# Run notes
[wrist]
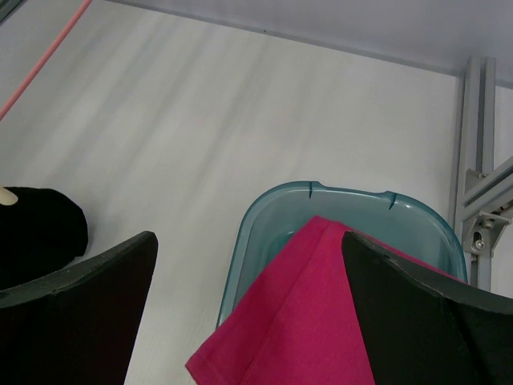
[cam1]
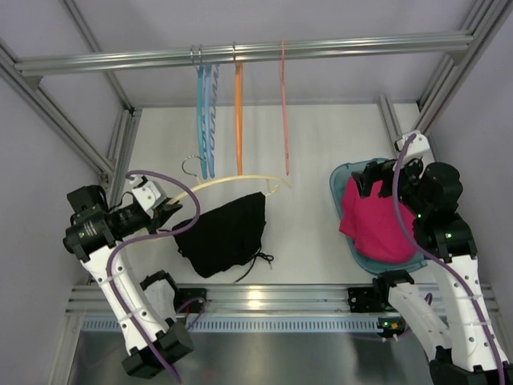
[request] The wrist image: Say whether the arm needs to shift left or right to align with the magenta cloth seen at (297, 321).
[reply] right
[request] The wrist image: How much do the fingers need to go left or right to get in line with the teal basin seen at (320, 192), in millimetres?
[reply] right: 83 mm
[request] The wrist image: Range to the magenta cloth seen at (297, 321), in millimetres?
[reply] ~350 mm
